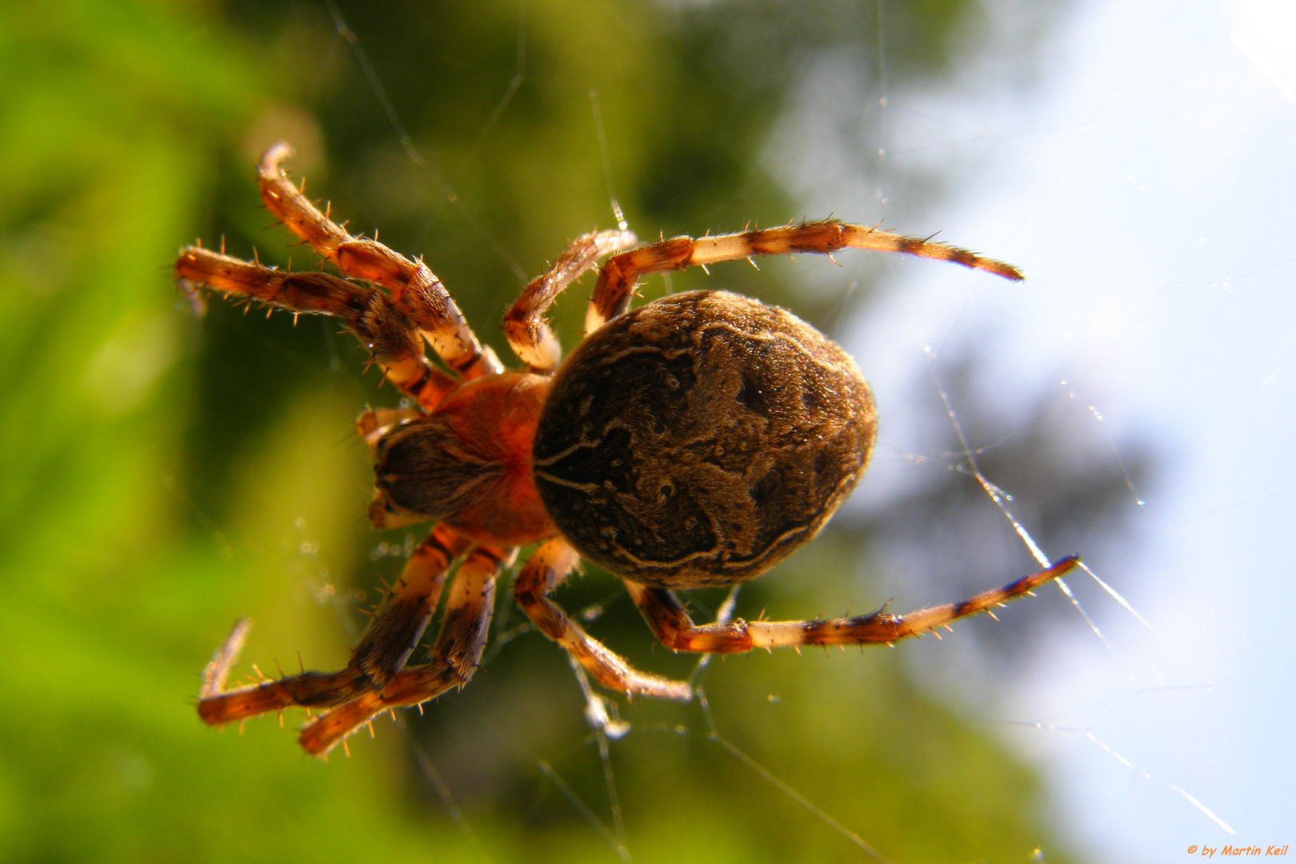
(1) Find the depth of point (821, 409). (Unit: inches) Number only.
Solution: 0.8
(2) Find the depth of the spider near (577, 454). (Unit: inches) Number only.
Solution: 0.9
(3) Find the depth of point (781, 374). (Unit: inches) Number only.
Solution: 0.8
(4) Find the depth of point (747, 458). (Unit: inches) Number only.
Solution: 0.8
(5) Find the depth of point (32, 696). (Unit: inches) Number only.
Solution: 1.3
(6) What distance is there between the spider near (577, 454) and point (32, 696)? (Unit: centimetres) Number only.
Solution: 2.9
